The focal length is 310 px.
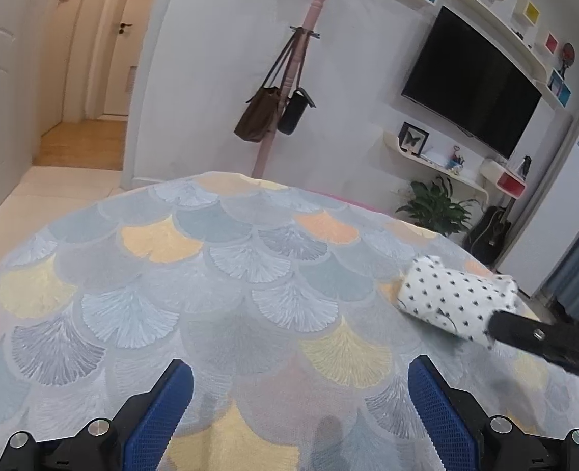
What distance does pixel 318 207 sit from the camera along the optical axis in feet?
1.023

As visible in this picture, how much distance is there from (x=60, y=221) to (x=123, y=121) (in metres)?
2.823

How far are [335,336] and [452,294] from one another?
0.294ft

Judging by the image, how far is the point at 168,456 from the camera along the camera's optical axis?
10.1 cm

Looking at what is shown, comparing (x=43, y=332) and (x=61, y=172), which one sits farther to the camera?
(x=61, y=172)

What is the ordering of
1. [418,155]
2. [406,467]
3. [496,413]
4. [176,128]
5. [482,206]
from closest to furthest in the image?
[406,467] → [496,413] → [176,128] → [418,155] → [482,206]

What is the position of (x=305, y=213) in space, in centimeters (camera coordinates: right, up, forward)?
(1.5, 2.0, 29.5)

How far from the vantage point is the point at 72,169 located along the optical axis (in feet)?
5.325

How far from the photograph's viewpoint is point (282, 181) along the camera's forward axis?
5.837 feet

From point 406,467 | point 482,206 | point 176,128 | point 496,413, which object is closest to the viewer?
point 406,467

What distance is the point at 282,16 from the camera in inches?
48.98

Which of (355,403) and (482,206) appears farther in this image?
(482,206)

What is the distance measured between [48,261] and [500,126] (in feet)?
7.653

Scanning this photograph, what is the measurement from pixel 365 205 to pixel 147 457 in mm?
1996

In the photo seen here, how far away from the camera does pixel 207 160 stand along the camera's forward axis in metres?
1.612

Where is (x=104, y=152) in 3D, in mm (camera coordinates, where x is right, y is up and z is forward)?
(-1309, 636, 1909)

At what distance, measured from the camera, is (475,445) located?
0.055 meters

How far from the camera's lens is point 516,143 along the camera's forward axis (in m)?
1.785

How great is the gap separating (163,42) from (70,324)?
1.546m

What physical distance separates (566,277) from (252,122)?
2.814 m

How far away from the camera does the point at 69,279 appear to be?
0.157 metres

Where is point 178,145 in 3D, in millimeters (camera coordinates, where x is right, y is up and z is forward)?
(-575, 486, 1533)

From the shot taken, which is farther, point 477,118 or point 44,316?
point 477,118
